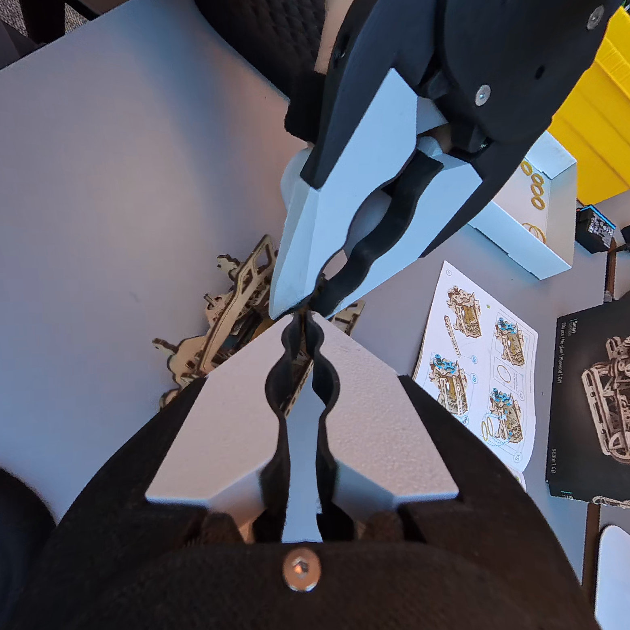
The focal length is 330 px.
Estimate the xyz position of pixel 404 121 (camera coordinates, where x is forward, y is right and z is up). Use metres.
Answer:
(0.116, 0.030, 0.064)

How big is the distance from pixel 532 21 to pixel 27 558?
0.889 ft

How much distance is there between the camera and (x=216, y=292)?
0.22 metres

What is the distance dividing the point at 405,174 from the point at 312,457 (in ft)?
0.57

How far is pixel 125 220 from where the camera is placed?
0.686 feet

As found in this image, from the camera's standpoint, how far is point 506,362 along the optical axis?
1.059ft

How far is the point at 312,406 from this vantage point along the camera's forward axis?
0.731 ft

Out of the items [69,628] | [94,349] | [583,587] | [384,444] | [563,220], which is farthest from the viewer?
[563,220]

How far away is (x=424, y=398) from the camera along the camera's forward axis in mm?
87

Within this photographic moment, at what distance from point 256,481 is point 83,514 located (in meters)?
0.03

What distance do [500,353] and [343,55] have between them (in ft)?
1.00

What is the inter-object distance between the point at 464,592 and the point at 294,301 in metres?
0.12

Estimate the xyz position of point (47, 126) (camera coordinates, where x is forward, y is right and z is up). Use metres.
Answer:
(0.207, -0.164, 0.114)

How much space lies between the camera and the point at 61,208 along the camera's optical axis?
0.639 feet

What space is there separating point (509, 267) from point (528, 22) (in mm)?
310

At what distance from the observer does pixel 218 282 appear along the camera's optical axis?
222 millimetres

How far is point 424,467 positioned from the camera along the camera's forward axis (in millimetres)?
68

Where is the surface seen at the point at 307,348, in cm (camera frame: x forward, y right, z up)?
(12.7, -0.3, -1.4)

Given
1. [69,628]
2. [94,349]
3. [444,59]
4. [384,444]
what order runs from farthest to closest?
[94,349] > [444,59] > [384,444] > [69,628]

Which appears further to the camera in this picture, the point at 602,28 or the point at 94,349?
the point at 94,349

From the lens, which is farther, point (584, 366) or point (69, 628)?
point (584, 366)

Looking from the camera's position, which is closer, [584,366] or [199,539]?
[199,539]

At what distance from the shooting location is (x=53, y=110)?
0.21 metres
